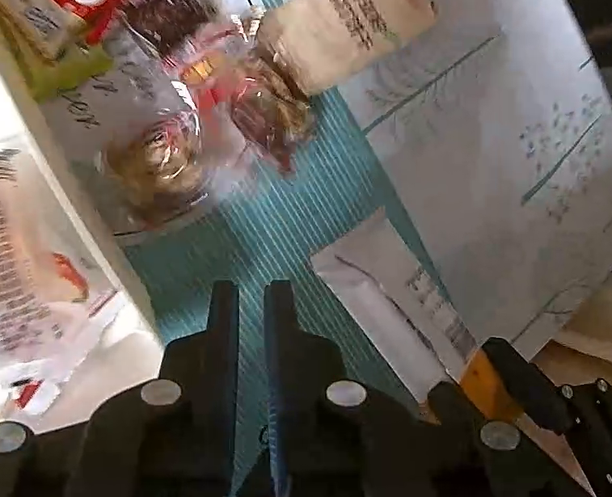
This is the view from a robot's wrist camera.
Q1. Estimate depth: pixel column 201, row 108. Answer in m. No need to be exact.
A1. 0.27 m, roughly.

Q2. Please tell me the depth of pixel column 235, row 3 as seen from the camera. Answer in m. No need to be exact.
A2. It's roughly 0.28 m from the lens.

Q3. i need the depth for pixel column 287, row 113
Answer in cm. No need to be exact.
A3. Estimated at 29 cm.

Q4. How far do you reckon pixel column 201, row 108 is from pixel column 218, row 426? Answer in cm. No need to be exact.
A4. About 22 cm, straight-line.

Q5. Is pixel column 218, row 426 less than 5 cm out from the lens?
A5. Nope.

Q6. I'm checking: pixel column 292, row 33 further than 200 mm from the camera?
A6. Yep.

